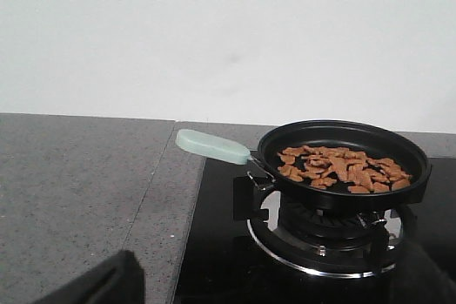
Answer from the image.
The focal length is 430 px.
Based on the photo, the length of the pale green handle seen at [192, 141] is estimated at 64 mm.
